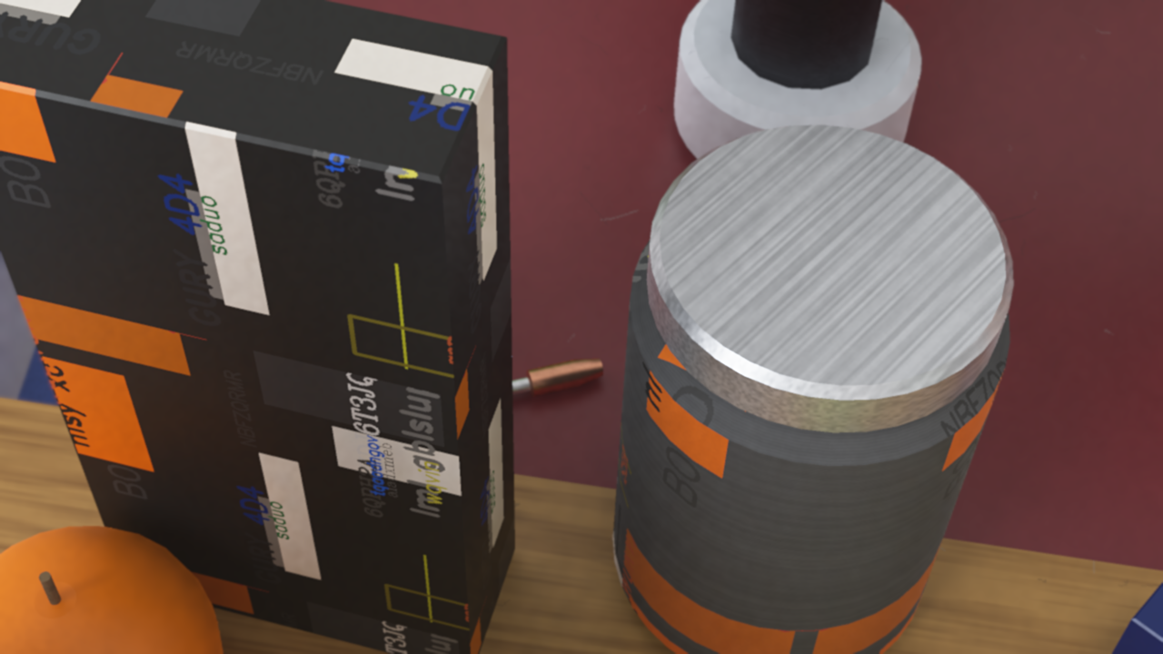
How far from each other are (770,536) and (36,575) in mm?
161

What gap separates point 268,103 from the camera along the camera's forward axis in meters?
0.29

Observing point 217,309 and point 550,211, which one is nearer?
point 217,309

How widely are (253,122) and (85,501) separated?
0.648ft

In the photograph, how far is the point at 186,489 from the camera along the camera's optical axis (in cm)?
38.6

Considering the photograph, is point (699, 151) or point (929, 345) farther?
point (699, 151)

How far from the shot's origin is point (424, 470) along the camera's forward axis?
35.2 centimetres

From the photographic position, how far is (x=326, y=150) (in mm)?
284

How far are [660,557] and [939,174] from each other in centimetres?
11.0

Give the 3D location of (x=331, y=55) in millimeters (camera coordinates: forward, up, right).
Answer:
(299, 48, -44)

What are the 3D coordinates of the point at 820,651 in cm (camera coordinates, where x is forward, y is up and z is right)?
(40.2, -7.7, 5.7)

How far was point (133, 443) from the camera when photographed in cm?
37.7

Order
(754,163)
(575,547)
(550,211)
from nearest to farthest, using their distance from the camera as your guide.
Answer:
(754,163), (575,547), (550,211)

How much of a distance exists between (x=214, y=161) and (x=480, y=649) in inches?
6.92

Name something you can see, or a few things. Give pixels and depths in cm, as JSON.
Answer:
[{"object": "jar", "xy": [803, 391], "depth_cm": 32.6}]

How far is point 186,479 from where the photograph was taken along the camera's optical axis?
1.255 ft

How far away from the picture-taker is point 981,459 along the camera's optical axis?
1.529 ft

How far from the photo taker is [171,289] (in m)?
0.33
